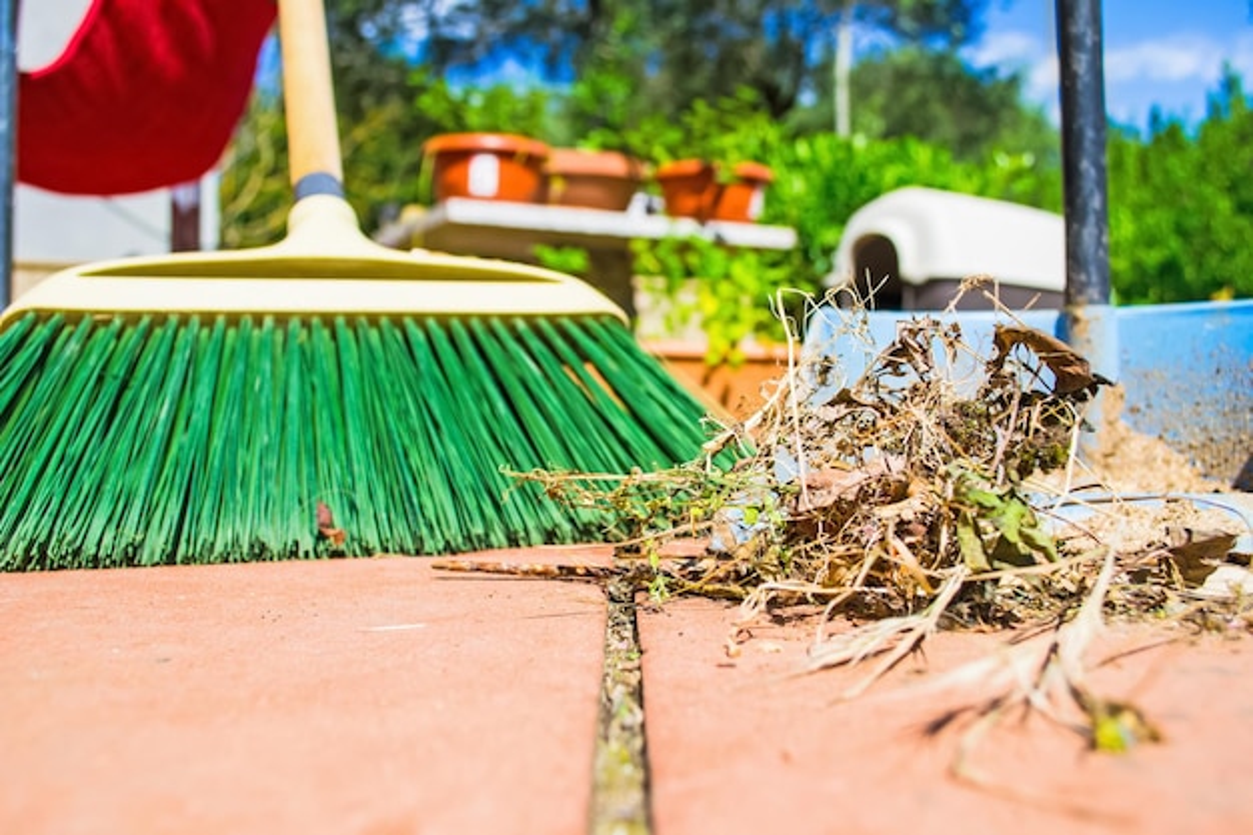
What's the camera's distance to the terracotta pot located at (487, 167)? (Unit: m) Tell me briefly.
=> 3.83 meters from the camera.
